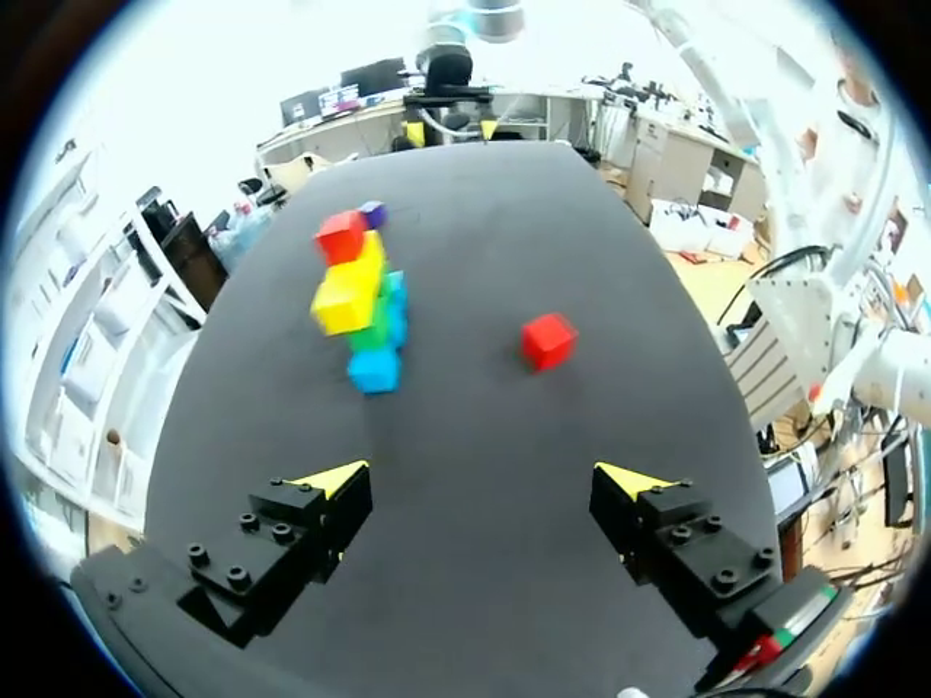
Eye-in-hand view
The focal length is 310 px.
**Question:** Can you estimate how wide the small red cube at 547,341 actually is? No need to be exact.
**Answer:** 5 centimeters

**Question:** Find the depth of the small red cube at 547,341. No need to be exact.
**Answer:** 24 centimeters

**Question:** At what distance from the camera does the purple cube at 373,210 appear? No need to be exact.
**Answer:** 39 centimeters

